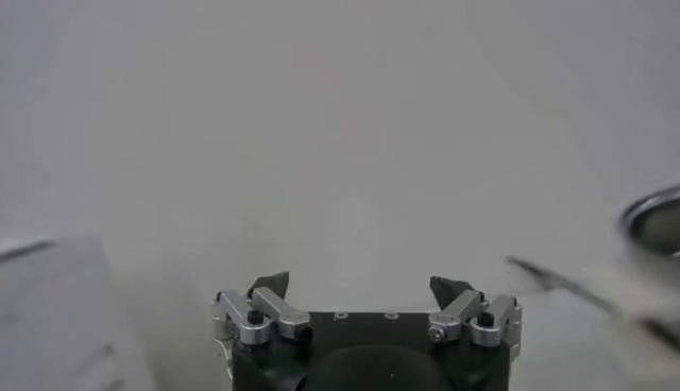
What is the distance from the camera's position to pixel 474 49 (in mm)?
316
